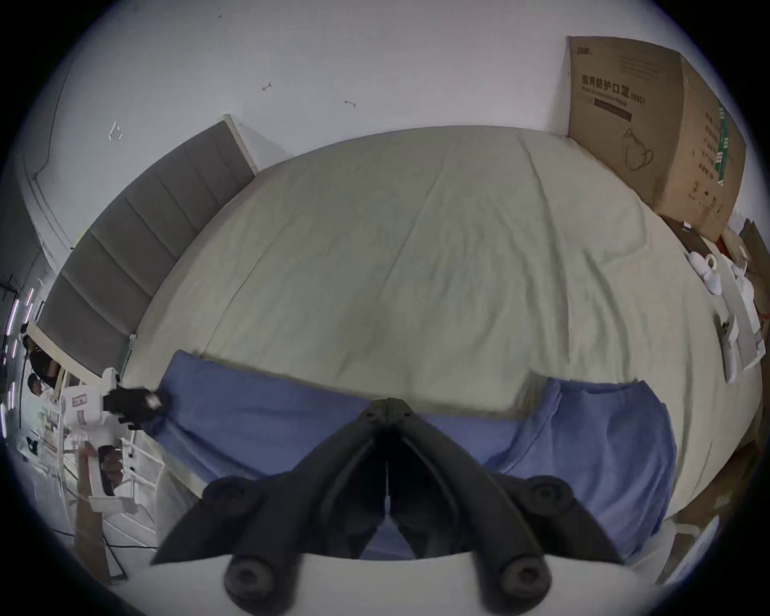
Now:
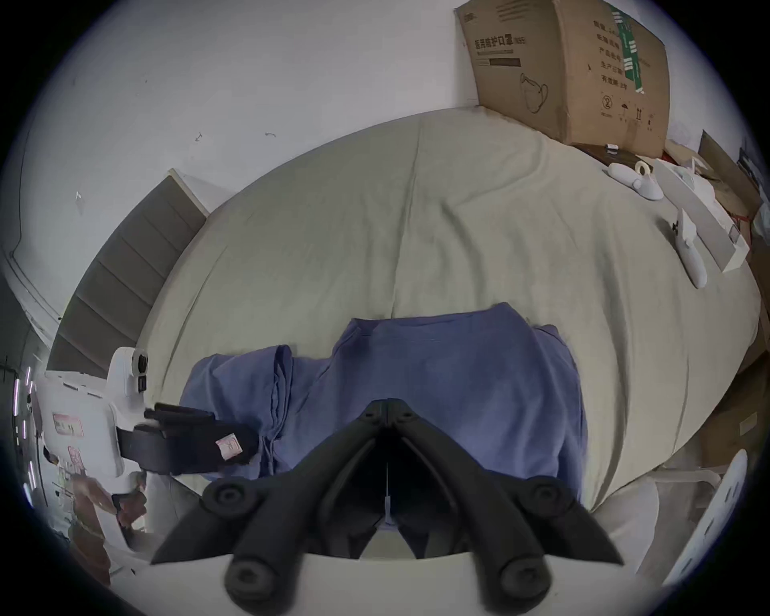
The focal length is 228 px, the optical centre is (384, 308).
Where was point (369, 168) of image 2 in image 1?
[488, 178]
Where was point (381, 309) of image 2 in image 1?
[555, 367]
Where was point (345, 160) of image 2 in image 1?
[450, 157]
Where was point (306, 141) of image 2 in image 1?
[387, 121]
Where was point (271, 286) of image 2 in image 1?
[392, 293]
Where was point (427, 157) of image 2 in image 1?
[550, 188]
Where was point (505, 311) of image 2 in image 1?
[646, 390]
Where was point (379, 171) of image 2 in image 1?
[503, 186]
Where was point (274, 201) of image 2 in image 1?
[360, 177]
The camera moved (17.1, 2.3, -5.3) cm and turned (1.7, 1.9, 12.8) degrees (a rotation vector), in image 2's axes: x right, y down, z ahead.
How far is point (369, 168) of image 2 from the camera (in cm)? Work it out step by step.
In image 1: (488, 178)
Lens distortion: too large to triangulate
Estimated depth ≈ 45.5 cm
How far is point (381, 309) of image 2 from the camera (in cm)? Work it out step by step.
In image 1: (555, 367)
Lens distortion: too large to triangulate
Estimated depth ≈ 23.2 cm
